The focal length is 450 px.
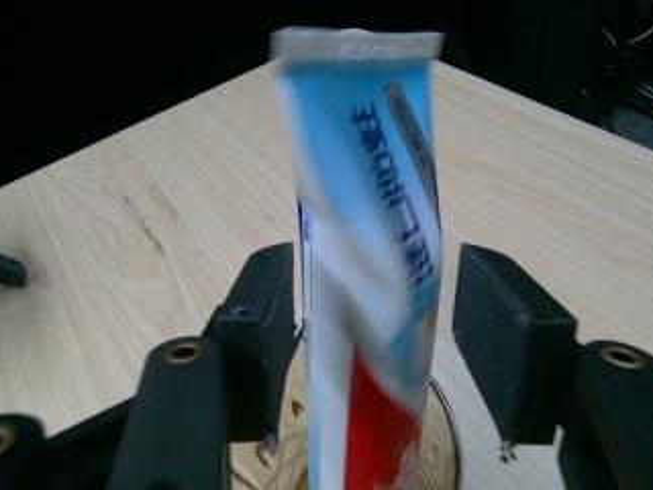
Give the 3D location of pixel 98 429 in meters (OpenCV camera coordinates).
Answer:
(-0.032, 0.026, 0.062)

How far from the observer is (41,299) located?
1.066 feet

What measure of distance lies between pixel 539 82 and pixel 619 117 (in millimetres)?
344

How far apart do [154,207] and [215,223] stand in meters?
0.065

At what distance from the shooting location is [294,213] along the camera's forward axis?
346 millimetres

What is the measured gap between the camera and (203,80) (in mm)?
637

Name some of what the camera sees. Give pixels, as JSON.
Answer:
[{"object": "tube", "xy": [370, 254]}]

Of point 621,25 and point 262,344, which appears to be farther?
point 621,25

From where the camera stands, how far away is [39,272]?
1.127 feet

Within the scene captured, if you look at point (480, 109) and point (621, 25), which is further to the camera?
point (621, 25)

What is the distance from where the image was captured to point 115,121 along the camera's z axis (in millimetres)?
602

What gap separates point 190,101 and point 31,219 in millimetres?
200

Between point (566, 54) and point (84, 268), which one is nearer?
point (84, 268)

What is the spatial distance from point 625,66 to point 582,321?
1.481 m

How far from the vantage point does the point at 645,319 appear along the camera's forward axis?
0.808 feet

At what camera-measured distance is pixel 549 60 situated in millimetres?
1266

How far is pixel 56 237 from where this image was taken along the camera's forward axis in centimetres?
36.9

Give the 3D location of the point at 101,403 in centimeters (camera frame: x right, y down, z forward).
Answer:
(-13.3, 9.4, 26.2)
